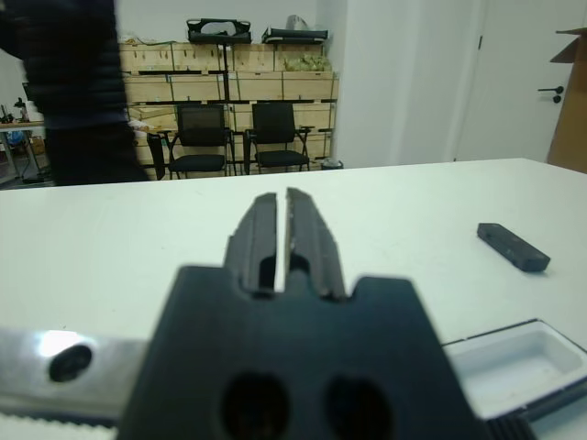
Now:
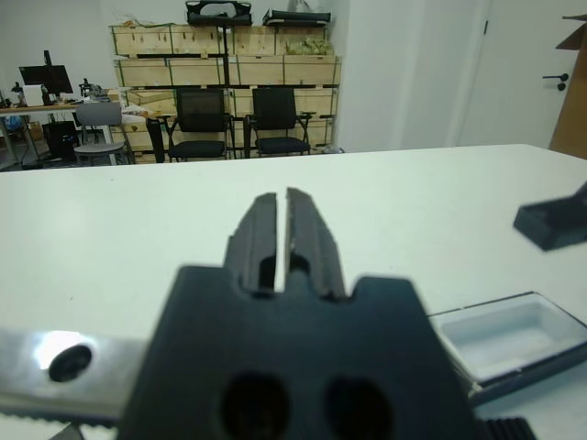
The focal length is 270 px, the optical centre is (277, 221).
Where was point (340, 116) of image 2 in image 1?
[338, 130]
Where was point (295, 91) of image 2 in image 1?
[294, 106]
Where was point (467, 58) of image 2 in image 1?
[462, 72]
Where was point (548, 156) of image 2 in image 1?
[546, 170]
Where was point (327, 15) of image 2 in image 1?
[325, 32]
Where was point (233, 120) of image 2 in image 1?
[233, 134]
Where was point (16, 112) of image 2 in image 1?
[18, 127]
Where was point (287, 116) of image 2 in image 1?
[286, 130]
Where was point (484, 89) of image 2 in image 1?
[480, 102]
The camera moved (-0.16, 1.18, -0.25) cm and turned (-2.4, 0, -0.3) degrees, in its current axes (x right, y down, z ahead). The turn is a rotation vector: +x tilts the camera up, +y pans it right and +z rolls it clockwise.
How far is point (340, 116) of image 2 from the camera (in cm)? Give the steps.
In image 1: (338, 130)
Lens distortion: small
Without the rotation = (338, 130) rotated by (2.4, 0, 0.3) degrees = (339, 118)
Shift in y = 118 - 116 = 2 px, too small to triangulate
Estimated depth ~ 258.6 cm
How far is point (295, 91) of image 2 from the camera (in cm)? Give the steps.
In image 1: (294, 106)
Lens distortion: small
Without the rotation = (294, 106) rotated by (2.4, 0, 0.3) degrees = (295, 92)
Shift in y = 92 - 91 = 1 px, too small to triangulate
Estimated depth ~ 255.4 cm
